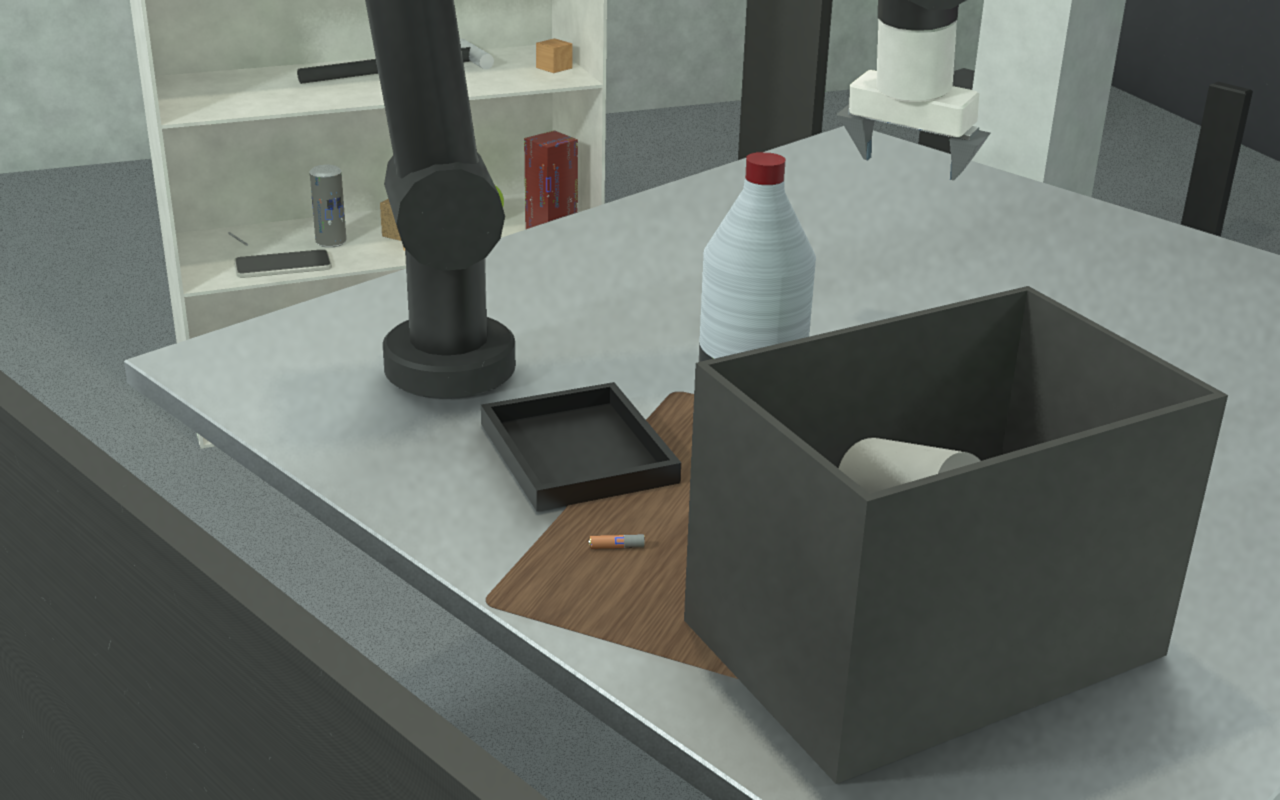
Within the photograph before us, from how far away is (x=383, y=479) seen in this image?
1.322m

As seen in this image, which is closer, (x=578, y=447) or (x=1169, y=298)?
(x=578, y=447)

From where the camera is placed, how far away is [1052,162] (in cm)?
258.3

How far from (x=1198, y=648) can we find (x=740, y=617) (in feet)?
1.171

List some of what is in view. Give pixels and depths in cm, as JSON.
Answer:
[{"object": "battery", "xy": [617, 541], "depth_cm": 122.8}]

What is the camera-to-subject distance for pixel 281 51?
2.568m

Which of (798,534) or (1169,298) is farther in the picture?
(1169,298)

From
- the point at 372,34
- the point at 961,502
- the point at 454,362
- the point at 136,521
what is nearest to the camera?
the point at 136,521

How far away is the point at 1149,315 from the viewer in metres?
1.659

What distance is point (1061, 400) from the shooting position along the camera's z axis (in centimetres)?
116.0

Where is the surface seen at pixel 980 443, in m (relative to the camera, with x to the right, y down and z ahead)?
(0.274, 0.035, 1.219)

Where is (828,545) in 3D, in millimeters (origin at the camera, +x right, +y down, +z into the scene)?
(117, 91, 942)

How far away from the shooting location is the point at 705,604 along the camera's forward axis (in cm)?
111.2

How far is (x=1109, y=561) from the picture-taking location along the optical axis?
1.038 metres

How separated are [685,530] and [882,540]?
0.363 metres

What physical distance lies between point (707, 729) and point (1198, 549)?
0.478 m

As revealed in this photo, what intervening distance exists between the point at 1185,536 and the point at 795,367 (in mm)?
300

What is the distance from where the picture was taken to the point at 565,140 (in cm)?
258.7
